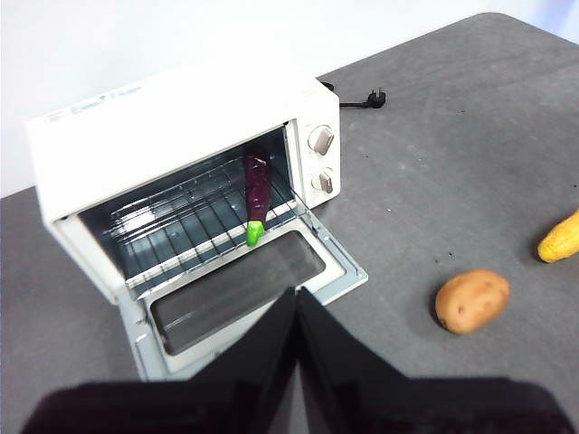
What's the length of the vector from the eggplant near (x=256, y=193) to the table near (x=434, y=181)?
roughly 12.4 inches
Looking at the eggplant near (x=256, y=193), how wide is it?
roughly 1.3 inches
Between the table near (x=434, y=181) and the oven near (x=181, y=127), which is further from where the shot was taken?
the table
